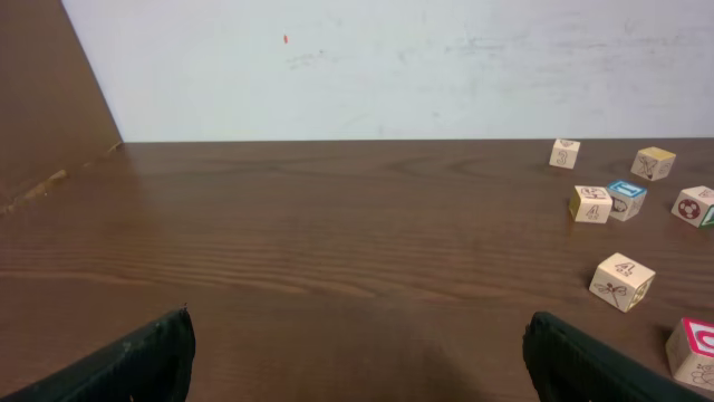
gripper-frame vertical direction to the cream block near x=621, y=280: down
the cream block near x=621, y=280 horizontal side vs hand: right
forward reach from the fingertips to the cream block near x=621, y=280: 6.1 inches
